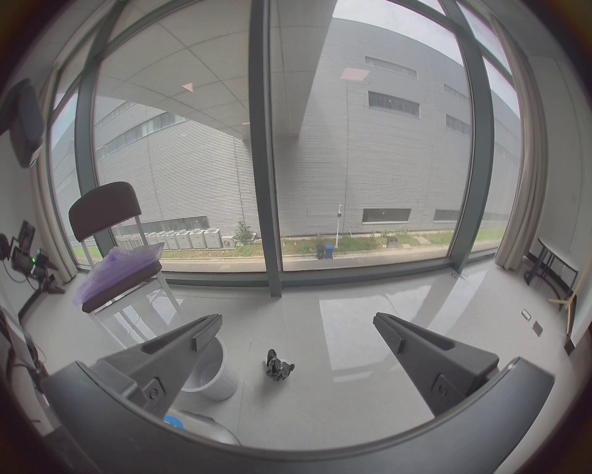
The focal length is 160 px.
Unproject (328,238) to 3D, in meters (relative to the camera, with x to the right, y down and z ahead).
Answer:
(0.201, 0.005, 0.940)

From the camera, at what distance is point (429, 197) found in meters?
0.82

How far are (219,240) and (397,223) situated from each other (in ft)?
3.69

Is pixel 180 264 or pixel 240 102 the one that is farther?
pixel 180 264

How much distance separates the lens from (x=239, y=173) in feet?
2.56

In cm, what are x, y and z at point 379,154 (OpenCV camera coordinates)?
(44.9, -43.8, 73.2)

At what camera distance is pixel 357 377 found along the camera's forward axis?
1.592 feet

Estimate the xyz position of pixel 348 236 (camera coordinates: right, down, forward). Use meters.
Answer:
(0.324, -0.002, 0.936)

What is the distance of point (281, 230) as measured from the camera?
91.5 centimetres

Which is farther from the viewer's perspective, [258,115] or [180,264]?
[180,264]

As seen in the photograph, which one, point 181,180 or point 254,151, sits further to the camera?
point 181,180

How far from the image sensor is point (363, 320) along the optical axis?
0.73 m

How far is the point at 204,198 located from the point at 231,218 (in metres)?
0.20

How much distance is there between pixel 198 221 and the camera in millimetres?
892

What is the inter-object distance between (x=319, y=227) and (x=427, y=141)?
0.84m

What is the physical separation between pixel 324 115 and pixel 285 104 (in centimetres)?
19.8

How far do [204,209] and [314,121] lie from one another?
765 mm

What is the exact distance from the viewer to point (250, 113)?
52.3 cm

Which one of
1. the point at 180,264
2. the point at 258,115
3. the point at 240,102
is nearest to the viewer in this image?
the point at 258,115

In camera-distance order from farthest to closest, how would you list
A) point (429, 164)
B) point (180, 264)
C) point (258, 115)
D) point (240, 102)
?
point (180, 264), point (429, 164), point (240, 102), point (258, 115)

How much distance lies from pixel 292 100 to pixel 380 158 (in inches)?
20.92

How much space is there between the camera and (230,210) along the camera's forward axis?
87.0cm

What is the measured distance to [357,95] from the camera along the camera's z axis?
0.60 m
